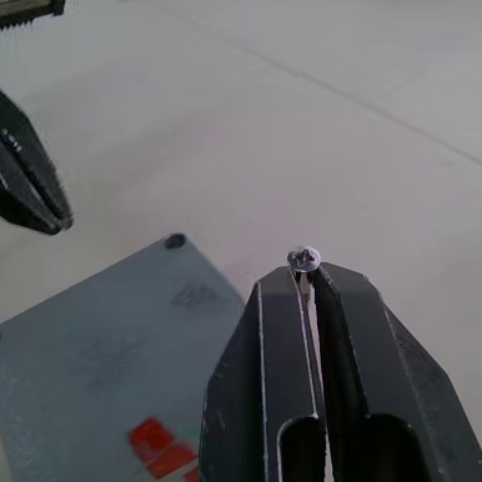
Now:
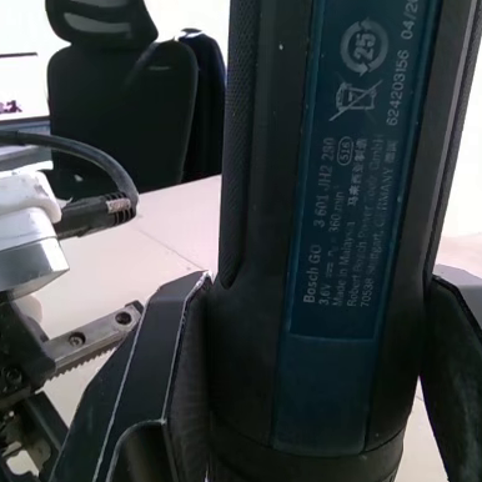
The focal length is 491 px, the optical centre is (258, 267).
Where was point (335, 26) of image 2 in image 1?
out of view
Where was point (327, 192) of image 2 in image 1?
out of view
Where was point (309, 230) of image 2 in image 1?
out of view
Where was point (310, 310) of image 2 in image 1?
out of view
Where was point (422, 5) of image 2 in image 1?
out of view
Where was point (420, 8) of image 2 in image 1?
out of view
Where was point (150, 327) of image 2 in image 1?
on the gripper
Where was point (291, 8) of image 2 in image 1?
out of view
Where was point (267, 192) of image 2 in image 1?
out of view
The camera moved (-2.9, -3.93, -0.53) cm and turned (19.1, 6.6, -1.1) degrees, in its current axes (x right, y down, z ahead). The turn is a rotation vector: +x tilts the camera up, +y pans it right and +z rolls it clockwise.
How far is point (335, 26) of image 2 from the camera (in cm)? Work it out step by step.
Same point in image 1: out of view, so can't triangulate
Depth by eye: about 6.1 cm
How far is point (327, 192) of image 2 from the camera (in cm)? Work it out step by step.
Same point in image 1: out of view, so can't triangulate
Depth by eye: about 6.6 cm
